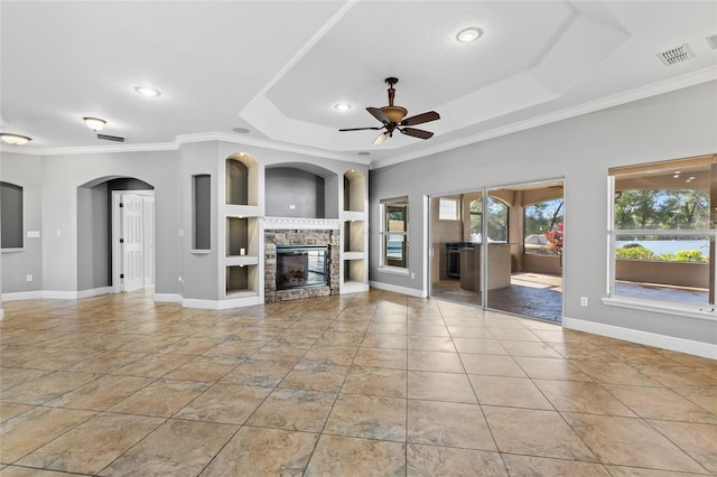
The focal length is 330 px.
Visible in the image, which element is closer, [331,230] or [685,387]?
[685,387]

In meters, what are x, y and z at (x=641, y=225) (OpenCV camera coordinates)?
(3.29, -0.15, 3.82)

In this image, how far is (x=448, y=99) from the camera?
179 inches

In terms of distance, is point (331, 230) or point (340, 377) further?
point (331, 230)

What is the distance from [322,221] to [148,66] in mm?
3883

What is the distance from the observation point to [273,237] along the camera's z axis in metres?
6.09

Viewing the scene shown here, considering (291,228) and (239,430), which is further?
(291,228)

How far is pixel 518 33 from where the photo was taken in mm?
2998

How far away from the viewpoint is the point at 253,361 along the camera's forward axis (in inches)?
128

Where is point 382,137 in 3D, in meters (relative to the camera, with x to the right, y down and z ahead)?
(0.32, -1.36, 4.41)

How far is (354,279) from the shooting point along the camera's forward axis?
7523 millimetres

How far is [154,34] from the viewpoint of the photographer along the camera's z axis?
2.72 metres

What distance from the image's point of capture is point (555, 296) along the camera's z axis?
20.8 feet

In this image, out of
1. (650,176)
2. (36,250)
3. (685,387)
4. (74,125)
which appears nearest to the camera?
(685,387)

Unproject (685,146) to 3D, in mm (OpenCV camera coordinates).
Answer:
(3411, -965, 3438)

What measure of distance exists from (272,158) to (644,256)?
564 cm

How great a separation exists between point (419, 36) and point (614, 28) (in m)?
1.62

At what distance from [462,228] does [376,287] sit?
2.29 metres

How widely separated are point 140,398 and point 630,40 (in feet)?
16.2

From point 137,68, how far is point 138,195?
17.1 ft

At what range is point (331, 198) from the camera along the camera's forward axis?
7.14 meters

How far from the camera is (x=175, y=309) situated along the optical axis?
216 inches

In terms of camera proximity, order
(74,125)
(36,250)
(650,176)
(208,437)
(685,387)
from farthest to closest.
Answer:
(36,250) → (74,125) → (650,176) → (685,387) → (208,437)
